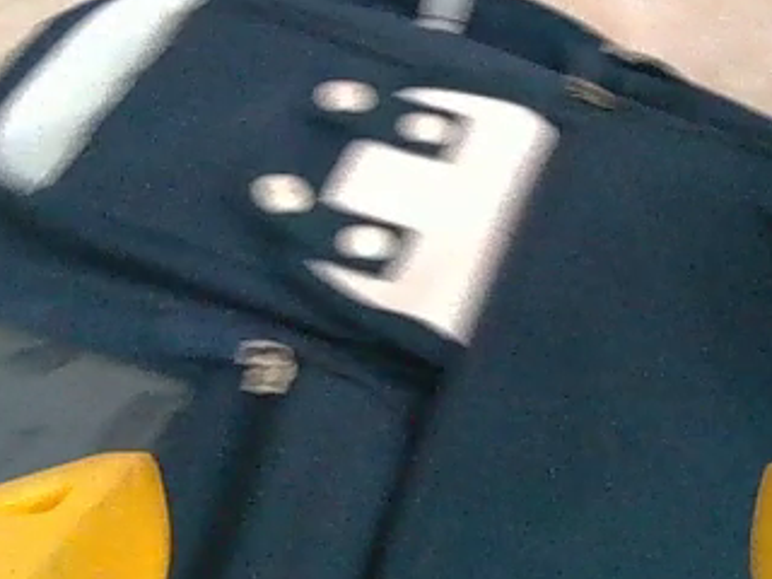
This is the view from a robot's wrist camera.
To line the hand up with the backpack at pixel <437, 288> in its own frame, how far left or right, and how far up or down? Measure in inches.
Go 0.3 inches left and 3.7 inches down.

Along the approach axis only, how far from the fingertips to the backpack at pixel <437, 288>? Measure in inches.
About 7.1 inches, forward only.

